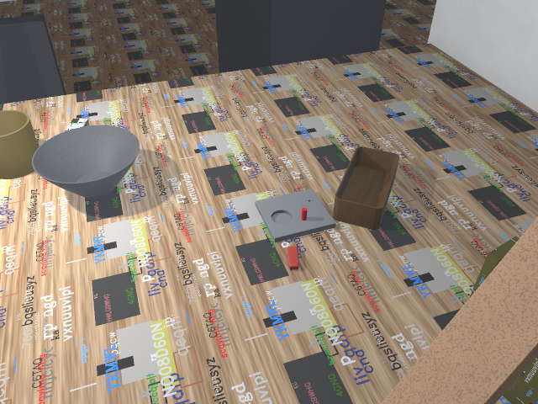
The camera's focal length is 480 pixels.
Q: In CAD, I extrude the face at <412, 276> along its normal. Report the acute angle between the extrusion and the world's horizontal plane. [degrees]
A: 90 degrees
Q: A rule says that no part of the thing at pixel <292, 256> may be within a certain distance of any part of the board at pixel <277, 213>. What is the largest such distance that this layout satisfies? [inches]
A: 0.5 in
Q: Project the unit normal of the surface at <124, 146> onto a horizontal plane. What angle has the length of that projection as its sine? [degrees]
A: 55 degrees
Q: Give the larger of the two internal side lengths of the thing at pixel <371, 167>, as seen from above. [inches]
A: 5.4 in
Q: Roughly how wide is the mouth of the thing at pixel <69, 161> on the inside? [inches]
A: 5.8 in
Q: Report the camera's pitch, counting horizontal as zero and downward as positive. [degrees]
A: 40 degrees
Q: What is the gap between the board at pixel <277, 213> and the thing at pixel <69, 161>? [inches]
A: 7.2 in
